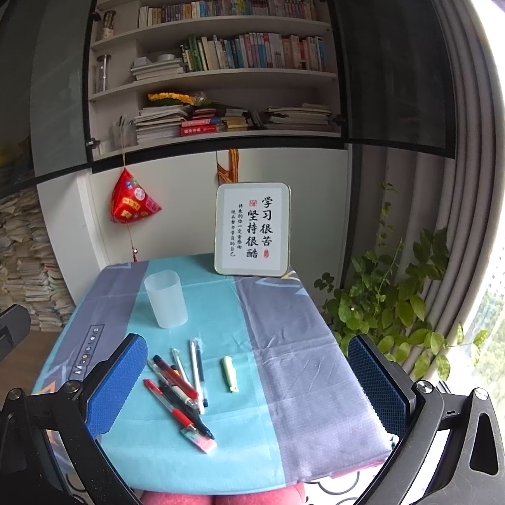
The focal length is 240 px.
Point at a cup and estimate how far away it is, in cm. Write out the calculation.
Pixel: (175, 316)
Edge pixels: (159, 272), (175, 326)
Size in pixels = √((175 - 159)² + (326 - 272)²) = 56 px
Physical size ≈ 11.2 cm
Depth = focal length · physical size / size in pixels = 240 · 11.2 / 56 = 48.0 cm
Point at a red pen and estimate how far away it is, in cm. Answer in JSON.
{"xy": [162, 365], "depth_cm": 34.9}
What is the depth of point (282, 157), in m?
0.82
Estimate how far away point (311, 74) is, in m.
0.69
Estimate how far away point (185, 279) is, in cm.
61.0
